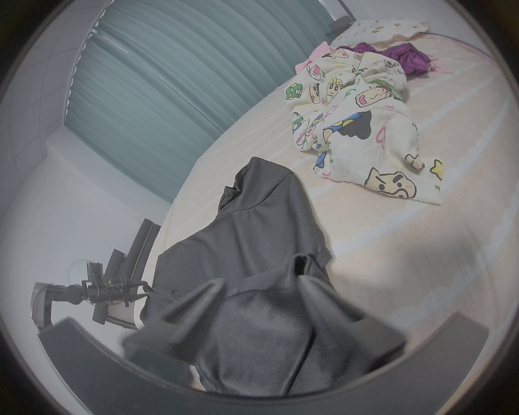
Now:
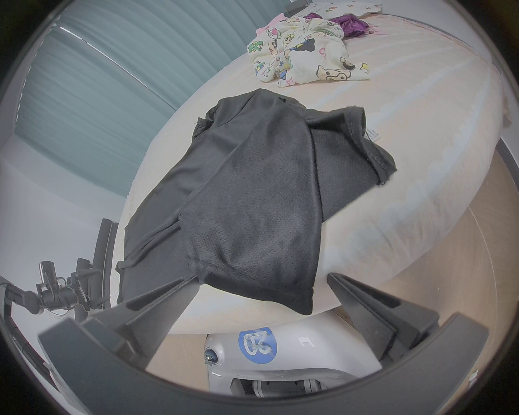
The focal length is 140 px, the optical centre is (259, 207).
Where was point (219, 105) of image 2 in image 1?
[250, 166]
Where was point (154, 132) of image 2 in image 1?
[200, 149]
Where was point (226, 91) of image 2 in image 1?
[262, 141]
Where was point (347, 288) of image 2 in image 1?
on the gripper
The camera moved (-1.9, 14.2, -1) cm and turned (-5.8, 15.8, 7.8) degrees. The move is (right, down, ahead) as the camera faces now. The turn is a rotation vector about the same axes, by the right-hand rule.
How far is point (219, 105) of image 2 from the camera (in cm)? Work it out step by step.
In image 1: (250, 166)
Lens distortion: too large to triangulate
Estimated depth ≈ 30.1 cm
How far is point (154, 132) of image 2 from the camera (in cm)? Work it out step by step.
In image 1: (200, 149)
Lens distortion: too large to triangulate
Estimated depth ≈ 130.6 cm
